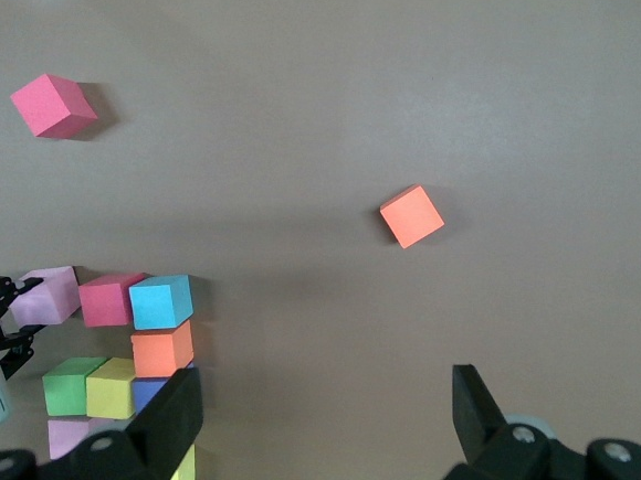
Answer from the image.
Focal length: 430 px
Is the fingertip distance to the orange block at (411, 215) shorter than 200mm?
a) No
b) Yes
a
